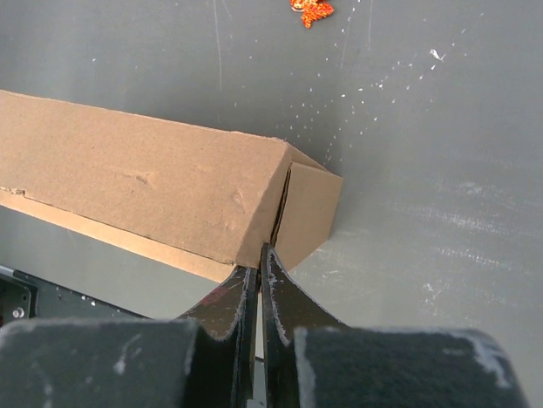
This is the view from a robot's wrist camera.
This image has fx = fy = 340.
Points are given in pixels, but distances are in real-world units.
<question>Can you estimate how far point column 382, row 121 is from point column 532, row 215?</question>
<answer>roughly 5.5 inches</answer>
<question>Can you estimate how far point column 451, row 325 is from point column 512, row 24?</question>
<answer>roughly 9.8 inches</answer>
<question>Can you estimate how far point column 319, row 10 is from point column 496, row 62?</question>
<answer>roughly 6.1 inches</answer>
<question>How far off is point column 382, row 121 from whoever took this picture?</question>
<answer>roughly 11.9 inches</answer>
